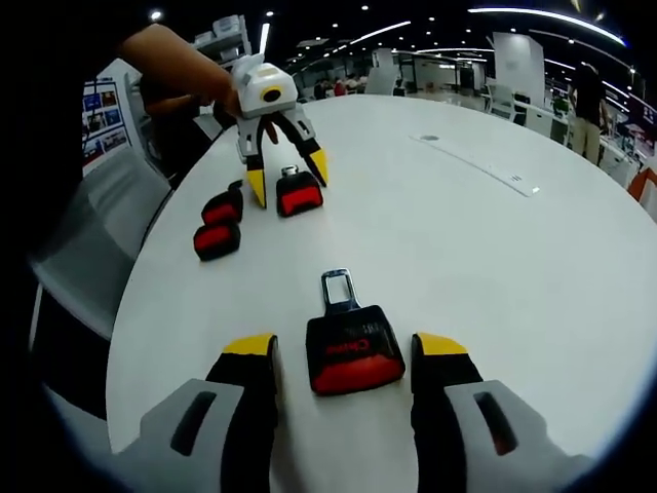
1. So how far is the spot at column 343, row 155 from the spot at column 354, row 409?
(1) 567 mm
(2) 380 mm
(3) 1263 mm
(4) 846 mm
(2)
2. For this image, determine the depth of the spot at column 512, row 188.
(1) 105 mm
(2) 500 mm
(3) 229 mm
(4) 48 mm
(3)
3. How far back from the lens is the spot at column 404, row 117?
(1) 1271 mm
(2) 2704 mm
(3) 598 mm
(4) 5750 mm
(3)
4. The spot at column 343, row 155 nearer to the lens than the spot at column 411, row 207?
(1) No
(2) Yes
(1)
